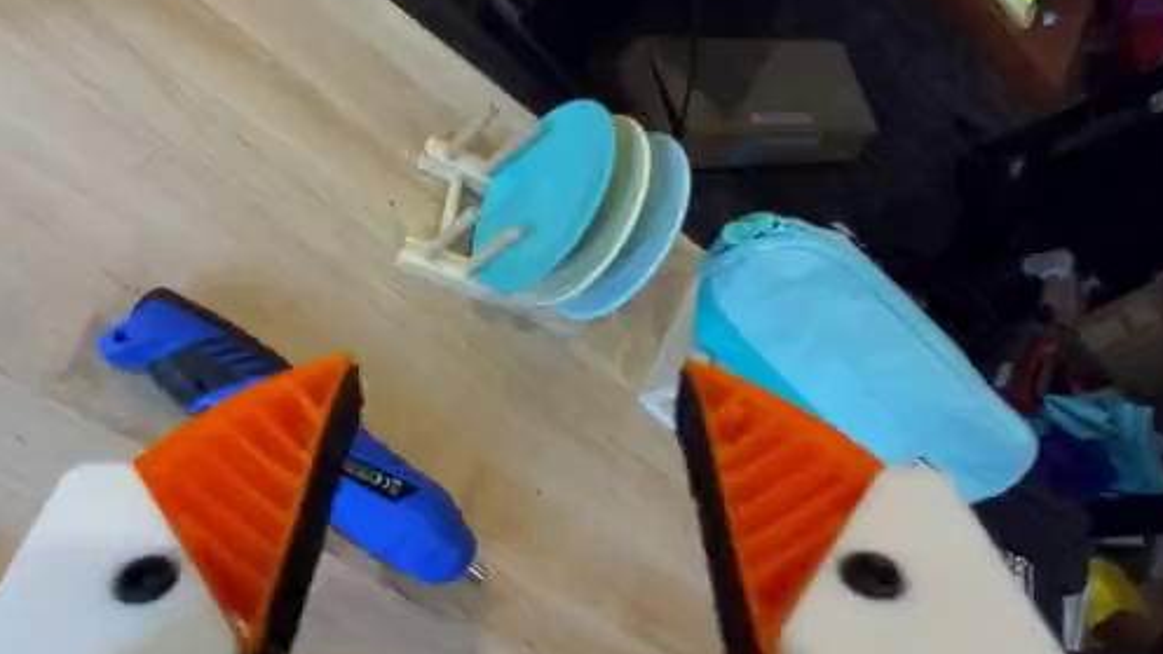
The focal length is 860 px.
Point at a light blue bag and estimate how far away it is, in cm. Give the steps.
Position in the image: (857, 362)
Endpoints: (701, 259), (1037, 441)
Apparent size = sqrt((1037 - 701)^2 + (441 - 259)^2) = 382 px
Physical size ≈ 21.9 cm
Depth = focal length * physical size / apparent size = 860 * 21.9 / 382 = 49.3 cm
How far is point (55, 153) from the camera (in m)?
0.42
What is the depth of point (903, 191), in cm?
225.4
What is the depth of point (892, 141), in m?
2.29
